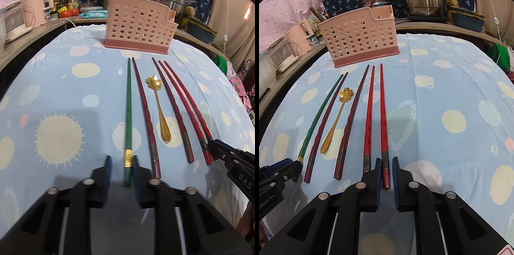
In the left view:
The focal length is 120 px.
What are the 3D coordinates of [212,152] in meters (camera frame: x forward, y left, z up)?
(0.143, -0.126, -0.037)

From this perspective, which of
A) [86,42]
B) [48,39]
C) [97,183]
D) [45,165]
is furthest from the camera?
[48,39]

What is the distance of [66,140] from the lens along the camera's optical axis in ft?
0.412

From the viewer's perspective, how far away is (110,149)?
131 mm

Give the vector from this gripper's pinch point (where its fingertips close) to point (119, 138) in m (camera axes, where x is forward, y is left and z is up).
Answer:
(0.009, 0.003, 0.022)

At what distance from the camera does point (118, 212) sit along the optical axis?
0.098 meters

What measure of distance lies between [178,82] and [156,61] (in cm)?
7.9

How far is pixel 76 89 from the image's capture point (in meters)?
0.165

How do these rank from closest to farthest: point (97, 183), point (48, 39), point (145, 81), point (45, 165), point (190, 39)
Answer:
point (97, 183) → point (45, 165) → point (145, 81) → point (48, 39) → point (190, 39)

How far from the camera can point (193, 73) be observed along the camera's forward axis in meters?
0.257

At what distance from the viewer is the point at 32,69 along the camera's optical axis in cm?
18.0

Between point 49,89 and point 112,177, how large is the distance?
16.3 centimetres

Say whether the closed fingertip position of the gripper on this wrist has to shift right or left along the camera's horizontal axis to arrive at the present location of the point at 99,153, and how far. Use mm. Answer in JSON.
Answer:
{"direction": "left", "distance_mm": 24}

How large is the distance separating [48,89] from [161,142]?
187mm

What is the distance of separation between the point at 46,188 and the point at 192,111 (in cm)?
23.5

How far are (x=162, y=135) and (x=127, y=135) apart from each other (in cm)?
4.6

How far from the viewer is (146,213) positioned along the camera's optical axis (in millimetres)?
101

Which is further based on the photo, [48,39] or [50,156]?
[48,39]

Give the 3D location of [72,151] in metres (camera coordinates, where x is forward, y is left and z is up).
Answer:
(0.121, 0.060, -0.026)

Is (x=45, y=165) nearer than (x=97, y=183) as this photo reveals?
No

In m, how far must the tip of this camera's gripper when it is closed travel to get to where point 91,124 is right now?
0.054

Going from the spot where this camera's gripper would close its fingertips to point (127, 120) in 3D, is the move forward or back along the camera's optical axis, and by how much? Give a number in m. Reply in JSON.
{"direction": "forward", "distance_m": 0.022}

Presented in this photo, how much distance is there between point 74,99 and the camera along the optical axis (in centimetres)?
15.5

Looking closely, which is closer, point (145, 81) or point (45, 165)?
point (45, 165)

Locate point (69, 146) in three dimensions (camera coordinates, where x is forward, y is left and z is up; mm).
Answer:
(123, 65, -21)

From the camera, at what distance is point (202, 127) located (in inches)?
6.69

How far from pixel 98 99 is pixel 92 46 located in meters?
0.185
